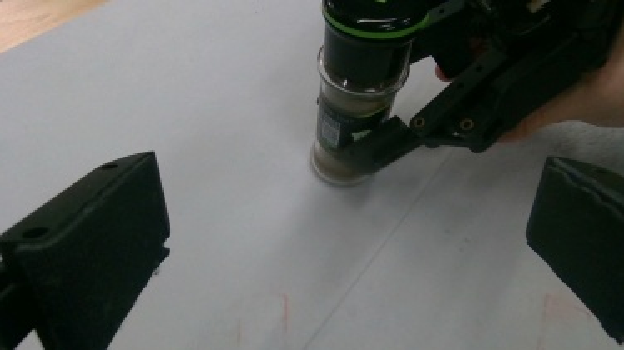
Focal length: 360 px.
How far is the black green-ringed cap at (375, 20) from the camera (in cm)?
13.8
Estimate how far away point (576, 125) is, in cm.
26.4
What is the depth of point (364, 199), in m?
0.218
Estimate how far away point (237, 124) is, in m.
0.242
